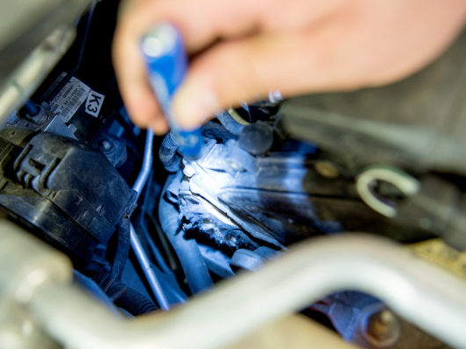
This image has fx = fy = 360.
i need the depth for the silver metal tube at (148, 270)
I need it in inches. It's 16.2 in away.
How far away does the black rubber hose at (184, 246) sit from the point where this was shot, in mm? The camera is 411 mm from the black rubber hose at (184, 246).
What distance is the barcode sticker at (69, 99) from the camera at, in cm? About 42.0 cm from the camera.
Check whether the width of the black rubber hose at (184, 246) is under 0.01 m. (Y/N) N
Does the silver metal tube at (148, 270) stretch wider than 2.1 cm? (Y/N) N
